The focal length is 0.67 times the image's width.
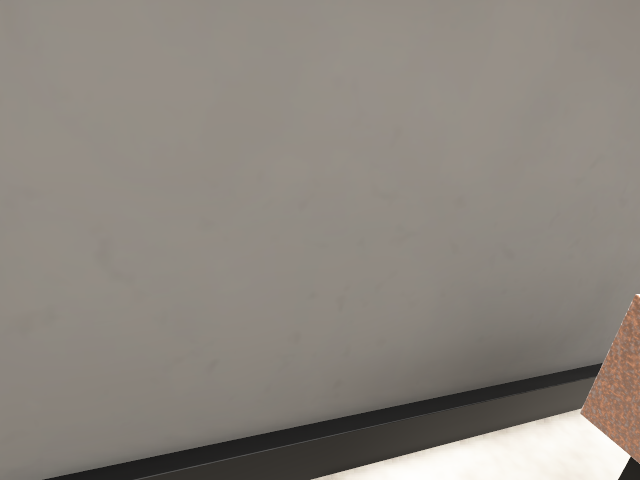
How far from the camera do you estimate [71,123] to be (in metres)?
0.457

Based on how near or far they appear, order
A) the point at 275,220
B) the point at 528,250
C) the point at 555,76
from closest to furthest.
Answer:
the point at 275,220
the point at 555,76
the point at 528,250

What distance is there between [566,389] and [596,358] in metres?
0.139

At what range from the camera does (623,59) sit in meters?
0.710

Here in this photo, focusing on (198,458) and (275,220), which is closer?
(275,220)

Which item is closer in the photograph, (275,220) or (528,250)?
(275,220)

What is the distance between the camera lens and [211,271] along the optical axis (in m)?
0.586

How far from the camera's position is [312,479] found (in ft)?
2.590

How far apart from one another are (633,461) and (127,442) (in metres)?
0.661

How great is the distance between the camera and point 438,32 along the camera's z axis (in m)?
0.570

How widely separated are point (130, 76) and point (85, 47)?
4.7 centimetres

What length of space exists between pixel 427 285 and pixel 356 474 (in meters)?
0.381

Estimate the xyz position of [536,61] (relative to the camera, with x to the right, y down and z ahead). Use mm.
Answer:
(321, -264, 647)

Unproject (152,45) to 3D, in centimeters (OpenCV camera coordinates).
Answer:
(-17.5, -20.3, 45.6)

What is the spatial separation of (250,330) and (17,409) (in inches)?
12.22

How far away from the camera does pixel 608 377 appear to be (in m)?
0.475

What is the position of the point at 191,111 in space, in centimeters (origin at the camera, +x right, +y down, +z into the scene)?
(-14.6, -14.6, 49.6)

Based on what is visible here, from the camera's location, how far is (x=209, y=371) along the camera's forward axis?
651 millimetres

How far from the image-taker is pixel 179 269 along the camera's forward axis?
0.568m

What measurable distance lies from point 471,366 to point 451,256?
0.286 metres

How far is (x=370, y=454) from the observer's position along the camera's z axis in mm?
823

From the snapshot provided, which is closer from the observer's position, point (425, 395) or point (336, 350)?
point (336, 350)

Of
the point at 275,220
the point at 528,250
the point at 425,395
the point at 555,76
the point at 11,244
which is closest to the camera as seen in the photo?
the point at 11,244
